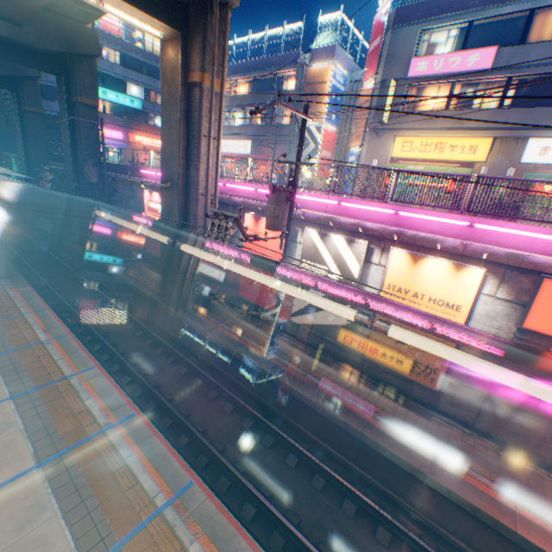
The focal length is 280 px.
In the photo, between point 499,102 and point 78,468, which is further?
point 499,102

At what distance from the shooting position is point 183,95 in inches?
470

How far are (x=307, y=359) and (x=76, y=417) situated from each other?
27.8 ft

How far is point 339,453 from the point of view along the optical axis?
9.25 m

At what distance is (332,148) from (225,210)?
1718cm

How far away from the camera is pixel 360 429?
9.12 metres

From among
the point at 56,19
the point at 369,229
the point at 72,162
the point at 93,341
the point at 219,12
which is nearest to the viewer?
the point at 369,229

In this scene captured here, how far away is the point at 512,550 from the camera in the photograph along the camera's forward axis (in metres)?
6.88

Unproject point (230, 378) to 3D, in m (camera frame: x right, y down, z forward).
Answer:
(-2.03, 4.59, 12.39)

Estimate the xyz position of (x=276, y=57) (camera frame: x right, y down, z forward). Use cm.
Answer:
(4, -2120, 2677)

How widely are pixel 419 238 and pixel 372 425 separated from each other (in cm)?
652

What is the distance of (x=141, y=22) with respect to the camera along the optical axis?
34.8 feet

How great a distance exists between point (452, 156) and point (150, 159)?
67.5 feet

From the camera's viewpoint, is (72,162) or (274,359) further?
(72,162)

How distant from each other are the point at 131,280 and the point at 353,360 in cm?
1472

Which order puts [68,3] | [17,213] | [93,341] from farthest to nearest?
[17,213], [68,3], [93,341]

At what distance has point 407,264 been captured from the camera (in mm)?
9242

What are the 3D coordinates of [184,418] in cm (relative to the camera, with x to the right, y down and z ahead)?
(-320, 498, 962)

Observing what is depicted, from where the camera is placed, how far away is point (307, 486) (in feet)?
27.4

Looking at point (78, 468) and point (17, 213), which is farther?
point (17, 213)

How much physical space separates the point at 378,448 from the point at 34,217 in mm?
39005

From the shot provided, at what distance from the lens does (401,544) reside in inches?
285

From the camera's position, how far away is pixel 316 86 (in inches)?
968
